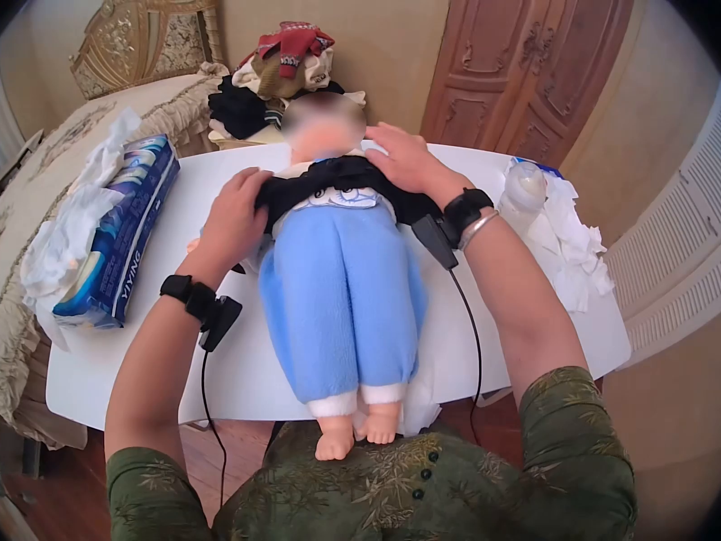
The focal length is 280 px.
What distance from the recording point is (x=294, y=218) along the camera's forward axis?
33.2 cm

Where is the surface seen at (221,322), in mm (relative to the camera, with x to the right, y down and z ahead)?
(-160, 59, 288)

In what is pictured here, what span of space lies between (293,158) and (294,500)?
0.459m

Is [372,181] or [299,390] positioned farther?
[372,181]

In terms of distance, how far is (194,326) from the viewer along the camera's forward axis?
0.248 metres

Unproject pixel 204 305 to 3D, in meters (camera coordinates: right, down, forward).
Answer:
(-0.166, 0.035, 0.261)

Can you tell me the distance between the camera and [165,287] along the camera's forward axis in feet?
0.779

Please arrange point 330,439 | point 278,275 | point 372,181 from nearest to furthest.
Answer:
point 330,439 → point 278,275 → point 372,181

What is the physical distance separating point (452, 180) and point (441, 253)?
9.1cm

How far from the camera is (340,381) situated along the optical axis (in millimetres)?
245

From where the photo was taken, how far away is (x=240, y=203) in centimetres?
29.3

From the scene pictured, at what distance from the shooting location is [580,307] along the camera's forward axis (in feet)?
1.312

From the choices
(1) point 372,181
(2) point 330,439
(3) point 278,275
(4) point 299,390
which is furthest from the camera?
(1) point 372,181

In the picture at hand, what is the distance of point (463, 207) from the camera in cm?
28.6

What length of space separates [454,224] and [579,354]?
0.645ft

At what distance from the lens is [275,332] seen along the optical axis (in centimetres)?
29.8

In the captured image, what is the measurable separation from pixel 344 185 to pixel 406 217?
0.105 meters

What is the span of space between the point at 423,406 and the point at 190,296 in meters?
0.298

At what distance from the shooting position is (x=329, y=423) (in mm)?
236

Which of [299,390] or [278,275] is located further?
[278,275]

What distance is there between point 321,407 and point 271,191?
268 mm

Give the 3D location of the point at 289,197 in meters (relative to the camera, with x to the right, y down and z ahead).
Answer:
(-0.091, -0.095, 0.344)
